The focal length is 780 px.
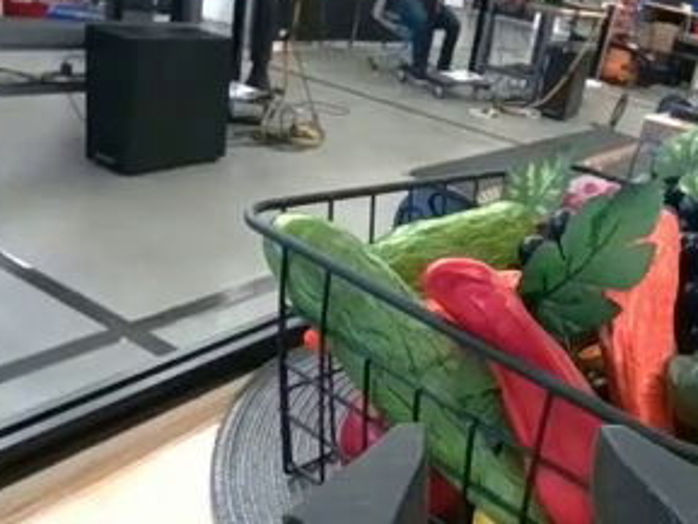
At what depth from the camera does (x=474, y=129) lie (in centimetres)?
510.3

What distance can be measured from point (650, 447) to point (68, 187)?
3420 millimetres

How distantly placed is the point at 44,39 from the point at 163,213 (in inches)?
44.90

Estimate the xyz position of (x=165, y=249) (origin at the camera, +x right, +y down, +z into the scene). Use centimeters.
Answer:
(-63.2, -3.5, 287.4)

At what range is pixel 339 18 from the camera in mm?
5572

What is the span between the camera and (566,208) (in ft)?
1.299

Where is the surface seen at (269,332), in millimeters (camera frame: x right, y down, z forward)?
(-45, 42, 469)

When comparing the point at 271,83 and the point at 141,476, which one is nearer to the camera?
the point at 141,476

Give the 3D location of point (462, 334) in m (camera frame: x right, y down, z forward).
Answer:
(0.036, 0.023, 0.244)

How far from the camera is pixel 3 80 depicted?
370.3 centimetres

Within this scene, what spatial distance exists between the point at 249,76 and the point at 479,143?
4.626ft

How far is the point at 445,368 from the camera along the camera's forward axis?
0.887 ft

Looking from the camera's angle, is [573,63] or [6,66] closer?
[6,66]

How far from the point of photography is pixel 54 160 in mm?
3597

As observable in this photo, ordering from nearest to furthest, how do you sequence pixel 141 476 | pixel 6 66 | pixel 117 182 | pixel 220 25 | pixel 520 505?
1. pixel 520 505
2. pixel 141 476
3. pixel 117 182
4. pixel 6 66
5. pixel 220 25

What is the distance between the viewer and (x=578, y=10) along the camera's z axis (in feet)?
16.675

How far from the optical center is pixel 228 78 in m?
3.809

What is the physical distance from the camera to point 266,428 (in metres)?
0.394

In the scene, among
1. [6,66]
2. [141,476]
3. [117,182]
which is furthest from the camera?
[6,66]

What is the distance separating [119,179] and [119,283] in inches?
40.41

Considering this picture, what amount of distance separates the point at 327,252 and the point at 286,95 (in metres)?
4.493

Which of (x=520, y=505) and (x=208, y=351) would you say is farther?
(x=208, y=351)

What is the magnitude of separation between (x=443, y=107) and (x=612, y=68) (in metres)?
1.185
